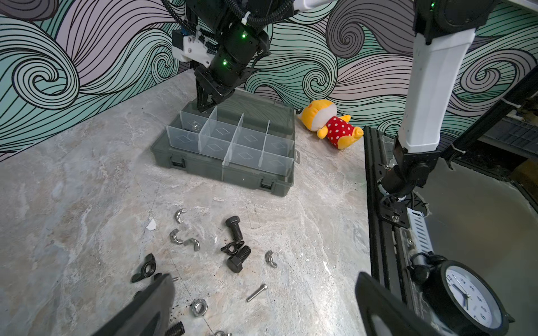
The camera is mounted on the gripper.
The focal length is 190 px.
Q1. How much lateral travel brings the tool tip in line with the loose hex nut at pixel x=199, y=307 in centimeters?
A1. 9.3 left

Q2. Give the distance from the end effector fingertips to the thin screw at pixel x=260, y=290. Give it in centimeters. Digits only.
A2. 23.5

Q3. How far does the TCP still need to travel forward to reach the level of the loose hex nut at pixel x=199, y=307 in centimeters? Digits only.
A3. 9.4

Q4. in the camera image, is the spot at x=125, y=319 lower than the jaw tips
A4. yes

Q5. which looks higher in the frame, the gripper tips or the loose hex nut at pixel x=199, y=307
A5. the gripper tips

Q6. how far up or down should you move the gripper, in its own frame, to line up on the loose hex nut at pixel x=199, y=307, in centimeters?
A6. 19.3 down

